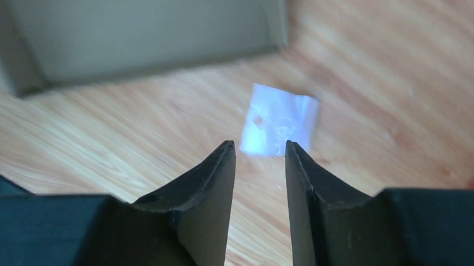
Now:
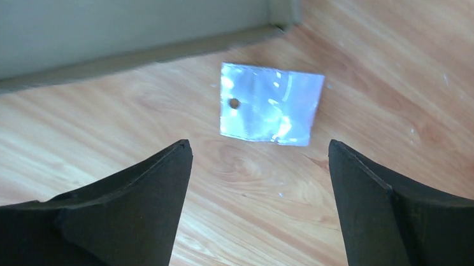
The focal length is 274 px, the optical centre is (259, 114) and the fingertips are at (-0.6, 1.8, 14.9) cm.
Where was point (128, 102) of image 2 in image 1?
[161, 103]
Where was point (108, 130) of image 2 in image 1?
[145, 125]
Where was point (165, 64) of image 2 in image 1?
[191, 74]
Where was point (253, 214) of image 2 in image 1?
[256, 204]
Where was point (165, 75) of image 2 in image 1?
[192, 83]
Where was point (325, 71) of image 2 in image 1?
[315, 84]
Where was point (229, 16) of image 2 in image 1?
[238, 38]
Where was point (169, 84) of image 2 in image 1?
[194, 91]
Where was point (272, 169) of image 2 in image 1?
[272, 163]
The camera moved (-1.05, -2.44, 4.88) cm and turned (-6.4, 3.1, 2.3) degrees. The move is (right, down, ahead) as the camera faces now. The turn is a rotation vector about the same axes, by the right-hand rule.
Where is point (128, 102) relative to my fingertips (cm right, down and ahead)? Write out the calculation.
Match in image 1: (161, 103)
Lens distortion: small
Corrected for the turn = (161, 103) rotated by (6.4, -3.1, -2.3) degrees = (142, 76)
Shift in y = 76 − 102 = -26 px
Pixels from centre = 76 − 114 = -38 px
Depth = (focal length × move down − pixels from centre × move ahead) / shift = (274 × (-2.44) − (-38) × 4.88) / (-26) = (-668.56 − (-185.44)) / (-26) = -483.12 / (-26) = 18.6 cm
Right of the camera = (x − centre x) × depth / focal length = (128 − 259) × 18.6 / 274 = -8.9 cm
Down from the camera = (y − centre y) × depth / focal length = (102 − 114) × 18.6 / 274 = -0.8 cm
Offset = (right, down, depth) − fingertips = (-8.9, -0.8, 18.6) − (-0.6, 1.8, 14.9) = (-8.3, -2.6, 3.7) cm
If I closed now, would that point be between the fingertips? no
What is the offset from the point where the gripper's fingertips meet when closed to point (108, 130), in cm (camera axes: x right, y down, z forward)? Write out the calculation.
Match in image 1: (145, 125)
Lens distortion: small
Corrected for the turn = (145, 125) rotated by (6.4, -3.1, -2.3) degrees = (127, 99)
Shift in y = 99 − 130 = -31 px
Pixels from centre = 99 − 114 = -15 px
Depth = (focal length × move down − pixels from centre × move ahead) / shift = (274 × (-2.44) − (-15) × 4.88) / (-31) = (-668.56 − (-73.2)) / (-31) = -595.36 / (-31) = 19.2 cm
Right of the camera = (x − centre x) × depth / focal length = (108 − 259) × 19.2 / 274 = -10.6 cm
Down from the camera = (y − centre y) × depth / focal length = (130 − 114) × 19.2 / 274 = 1.1 cm
Offset = (right, down, depth) − fingertips = (-10.6, 1.1, 19.2) − (-0.6, 1.8, 14.9) = (-10.0, -0.7, 4.3) cm
If I closed now, would that point be between the fingertips? no
